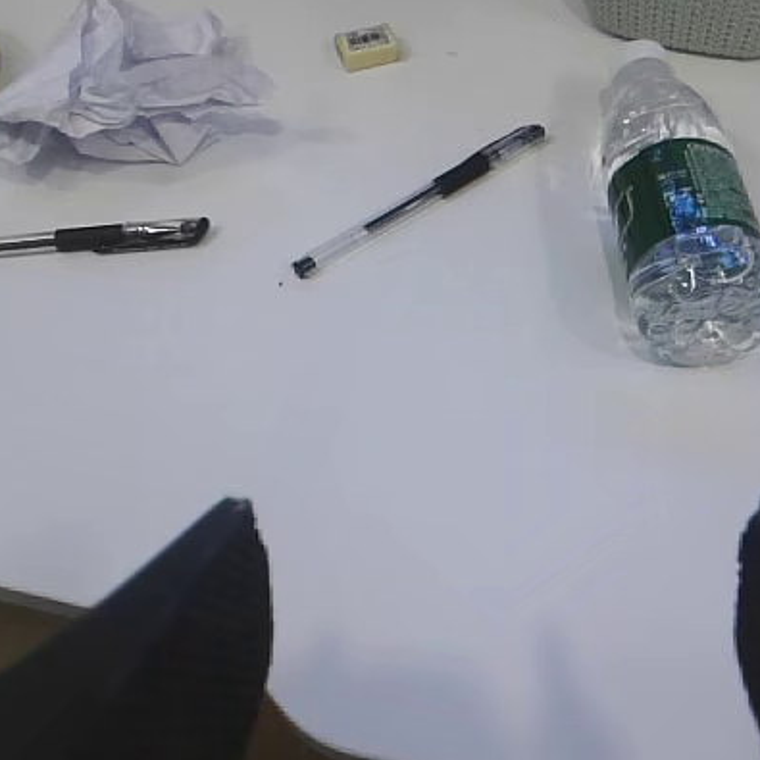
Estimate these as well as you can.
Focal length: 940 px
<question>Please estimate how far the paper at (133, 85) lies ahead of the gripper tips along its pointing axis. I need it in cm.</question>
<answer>33.4</answer>
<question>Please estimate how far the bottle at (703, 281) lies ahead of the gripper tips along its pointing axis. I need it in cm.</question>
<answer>23.0</answer>
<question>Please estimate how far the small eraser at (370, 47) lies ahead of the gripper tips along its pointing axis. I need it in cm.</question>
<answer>43.7</answer>
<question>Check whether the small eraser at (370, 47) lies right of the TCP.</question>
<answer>no</answer>
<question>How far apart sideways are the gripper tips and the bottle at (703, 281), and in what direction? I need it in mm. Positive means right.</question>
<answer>81</answer>
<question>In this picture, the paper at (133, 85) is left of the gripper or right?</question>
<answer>left</answer>
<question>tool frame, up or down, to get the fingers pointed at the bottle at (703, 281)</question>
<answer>down</answer>
